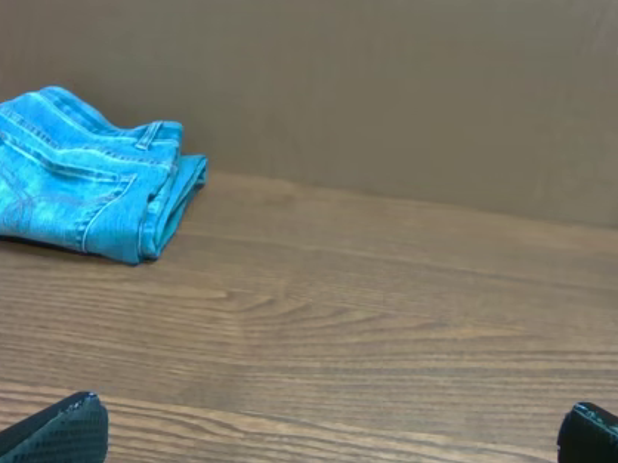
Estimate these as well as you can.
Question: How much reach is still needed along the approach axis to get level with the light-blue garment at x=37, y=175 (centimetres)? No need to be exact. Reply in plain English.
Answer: Around 35 cm to go.

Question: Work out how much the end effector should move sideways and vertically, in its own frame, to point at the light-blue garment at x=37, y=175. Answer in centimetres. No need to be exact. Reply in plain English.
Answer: Go 27 cm to the left and 6 cm down.

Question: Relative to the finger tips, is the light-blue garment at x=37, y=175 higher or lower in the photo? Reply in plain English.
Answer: The light-blue garment at x=37, y=175 is higher in the photo.

